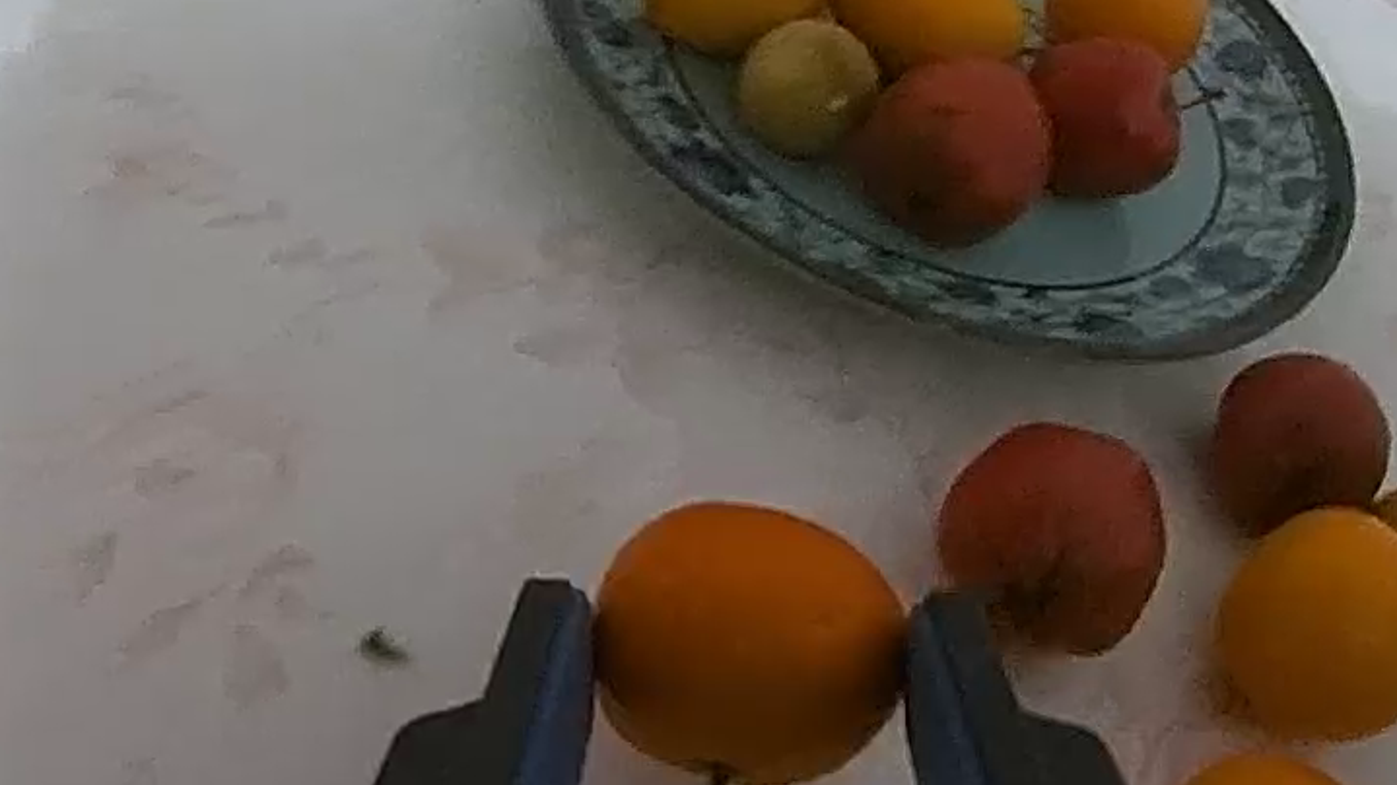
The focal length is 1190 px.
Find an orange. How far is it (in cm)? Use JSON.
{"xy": [749, 638], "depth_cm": 11.1}
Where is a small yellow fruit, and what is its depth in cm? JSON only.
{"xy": [803, 86], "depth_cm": 19.9}
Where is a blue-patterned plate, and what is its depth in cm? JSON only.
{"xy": [1201, 261], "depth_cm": 21.6}
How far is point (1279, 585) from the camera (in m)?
0.153
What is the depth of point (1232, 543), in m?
0.184
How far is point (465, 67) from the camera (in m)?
0.216
